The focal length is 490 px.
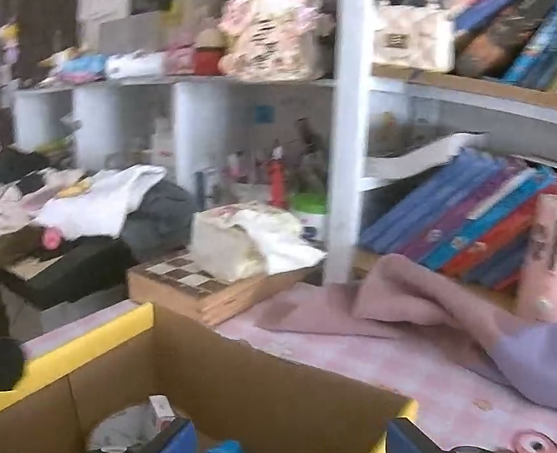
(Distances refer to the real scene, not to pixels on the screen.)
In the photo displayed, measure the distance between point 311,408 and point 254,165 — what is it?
2.318 ft

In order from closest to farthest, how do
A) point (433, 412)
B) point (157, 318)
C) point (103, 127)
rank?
point (157, 318)
point (433, 412)
point (103, 127)

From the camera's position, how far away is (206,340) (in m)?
0.37

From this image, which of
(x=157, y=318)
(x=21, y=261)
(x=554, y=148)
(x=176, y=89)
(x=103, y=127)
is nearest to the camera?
(x=157, y=318)

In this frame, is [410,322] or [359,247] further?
[359,247]

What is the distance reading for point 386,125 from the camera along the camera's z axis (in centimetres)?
77.0

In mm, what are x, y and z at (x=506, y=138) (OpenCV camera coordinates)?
(376, -159, 749)

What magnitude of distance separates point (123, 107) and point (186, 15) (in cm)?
29.7

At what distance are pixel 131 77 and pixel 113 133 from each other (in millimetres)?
258

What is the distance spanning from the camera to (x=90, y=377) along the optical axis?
345mm

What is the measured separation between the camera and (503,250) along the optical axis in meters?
0.62

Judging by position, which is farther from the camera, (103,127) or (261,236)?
(103,127)

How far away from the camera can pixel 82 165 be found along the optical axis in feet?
3.90

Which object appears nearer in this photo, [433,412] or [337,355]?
[433,412]

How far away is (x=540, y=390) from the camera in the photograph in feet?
1.44

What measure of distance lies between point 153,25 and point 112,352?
1043mm

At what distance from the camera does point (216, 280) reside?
610mm

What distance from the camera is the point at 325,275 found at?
0.71m

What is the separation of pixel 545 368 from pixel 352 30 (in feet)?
1.55

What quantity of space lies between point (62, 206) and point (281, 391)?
2.084 ft

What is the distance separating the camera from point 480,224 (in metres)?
0.64

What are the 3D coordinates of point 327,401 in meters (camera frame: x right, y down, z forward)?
(0.033, 0.117, 0.313)

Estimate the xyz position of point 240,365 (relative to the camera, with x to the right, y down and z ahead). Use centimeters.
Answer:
(-2.9, 10.3, 35.3)
